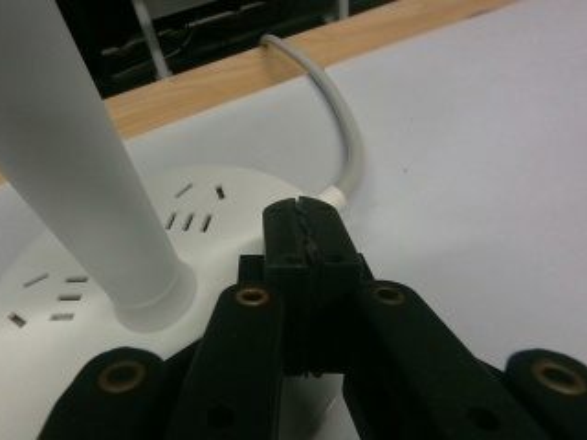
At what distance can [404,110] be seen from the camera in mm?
209

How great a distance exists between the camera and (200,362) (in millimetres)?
54

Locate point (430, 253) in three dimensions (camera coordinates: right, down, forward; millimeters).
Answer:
(49, 12, 149)

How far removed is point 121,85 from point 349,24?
150.0cm

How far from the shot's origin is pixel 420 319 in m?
0.064

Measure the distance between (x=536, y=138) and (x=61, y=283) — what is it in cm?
20.0

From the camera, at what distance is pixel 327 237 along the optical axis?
0.086m

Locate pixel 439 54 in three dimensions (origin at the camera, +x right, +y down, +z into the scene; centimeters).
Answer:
(8.6, -9.9, 24.3)

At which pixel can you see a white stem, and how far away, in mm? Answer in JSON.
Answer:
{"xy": [43, 138], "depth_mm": 62}

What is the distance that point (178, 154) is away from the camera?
204 mm

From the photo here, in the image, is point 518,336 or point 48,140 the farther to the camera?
point 518,336

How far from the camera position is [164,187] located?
0.143 metres

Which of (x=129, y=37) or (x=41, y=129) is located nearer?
(x=41, y=129)

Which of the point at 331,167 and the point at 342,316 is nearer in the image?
the point at 342,316

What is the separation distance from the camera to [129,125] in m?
0.266

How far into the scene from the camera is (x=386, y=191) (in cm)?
17.2

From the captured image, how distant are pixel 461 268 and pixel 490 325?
22 mm
